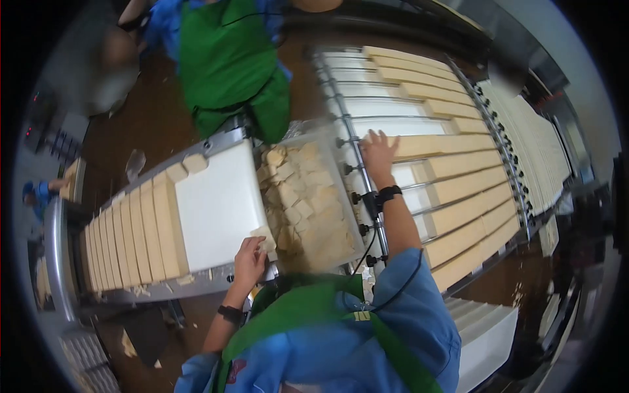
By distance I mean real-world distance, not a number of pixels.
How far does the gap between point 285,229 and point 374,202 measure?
1.476 feet

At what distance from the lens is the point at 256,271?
44.9 cm

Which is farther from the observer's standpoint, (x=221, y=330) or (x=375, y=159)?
(x=375, y=159)

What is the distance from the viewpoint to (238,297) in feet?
1.30

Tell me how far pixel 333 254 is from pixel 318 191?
31.4 cm

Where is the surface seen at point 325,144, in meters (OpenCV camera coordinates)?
(0.020, -0.315, 1.048)

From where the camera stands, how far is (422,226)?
63.6 cm

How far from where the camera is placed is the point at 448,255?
21.88 inches

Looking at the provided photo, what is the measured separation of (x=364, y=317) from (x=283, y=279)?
1.277 ft

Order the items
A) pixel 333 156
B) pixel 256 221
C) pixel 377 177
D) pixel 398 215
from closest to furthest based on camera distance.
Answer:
pixel 398 215 < pixel 377 177 < pixel 256 221 < pixel 333 156

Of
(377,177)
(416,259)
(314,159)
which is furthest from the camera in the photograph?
(314,159)

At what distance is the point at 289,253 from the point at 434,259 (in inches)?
23.07

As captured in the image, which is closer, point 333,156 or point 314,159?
point 333,156

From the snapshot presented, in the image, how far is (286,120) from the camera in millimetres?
901

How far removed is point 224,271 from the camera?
0.56 metres

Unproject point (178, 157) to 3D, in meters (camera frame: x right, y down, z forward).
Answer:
(-0.550, -0.174, 0.617)

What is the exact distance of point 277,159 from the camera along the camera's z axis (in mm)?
850

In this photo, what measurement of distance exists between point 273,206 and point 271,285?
37.7 cm

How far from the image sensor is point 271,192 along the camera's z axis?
2.823 feet

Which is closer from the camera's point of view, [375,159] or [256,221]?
[375,159]

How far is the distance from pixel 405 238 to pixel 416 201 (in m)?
0.29

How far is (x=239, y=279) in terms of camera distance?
42.4 centimetres

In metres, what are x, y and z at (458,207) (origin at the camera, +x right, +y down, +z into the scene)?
(0.495, 0.015, 0.607)
